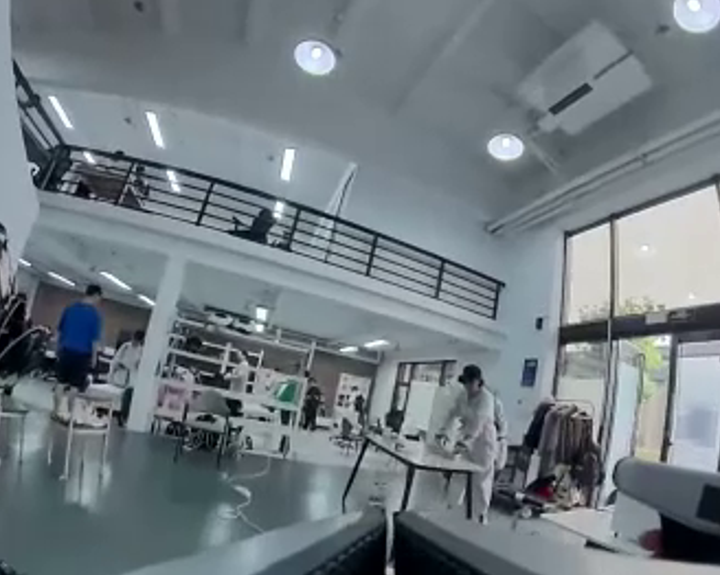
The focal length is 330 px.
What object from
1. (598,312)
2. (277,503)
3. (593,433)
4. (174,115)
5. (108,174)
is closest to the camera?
(277,503)

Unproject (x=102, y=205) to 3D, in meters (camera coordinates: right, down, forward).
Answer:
(-3.851, -1.353, 4.389)

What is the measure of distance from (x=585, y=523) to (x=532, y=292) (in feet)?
16.360

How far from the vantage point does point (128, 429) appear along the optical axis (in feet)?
12.700

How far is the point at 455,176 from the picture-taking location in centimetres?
642.0

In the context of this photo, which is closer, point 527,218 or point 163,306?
point 163,306

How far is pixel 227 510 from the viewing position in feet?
7.467

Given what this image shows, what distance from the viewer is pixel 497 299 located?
616.6cm

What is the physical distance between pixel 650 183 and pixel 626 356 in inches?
105.20

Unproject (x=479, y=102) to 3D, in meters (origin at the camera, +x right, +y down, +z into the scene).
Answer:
(1.999, -3.297, 5.333)

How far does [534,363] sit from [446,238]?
3020mm

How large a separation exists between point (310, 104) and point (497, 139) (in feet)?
10.927

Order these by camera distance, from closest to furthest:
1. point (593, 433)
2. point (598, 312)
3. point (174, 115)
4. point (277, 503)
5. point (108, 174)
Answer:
point (277, 503), point (593, 433), point (598, 312), point (108, 174), point (174, 115)

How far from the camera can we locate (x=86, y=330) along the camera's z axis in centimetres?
373.2

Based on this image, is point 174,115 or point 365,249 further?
point 174,115

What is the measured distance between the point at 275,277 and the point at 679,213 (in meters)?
5.957

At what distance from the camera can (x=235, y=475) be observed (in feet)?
10.757

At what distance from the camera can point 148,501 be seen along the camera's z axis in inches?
80.67

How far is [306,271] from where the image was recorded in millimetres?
5022

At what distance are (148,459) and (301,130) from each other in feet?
18.138

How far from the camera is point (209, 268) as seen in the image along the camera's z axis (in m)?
5.008

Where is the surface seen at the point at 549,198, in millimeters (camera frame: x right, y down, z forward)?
(3149, -1596, 5099)

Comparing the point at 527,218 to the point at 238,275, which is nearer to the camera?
the point at 238,275
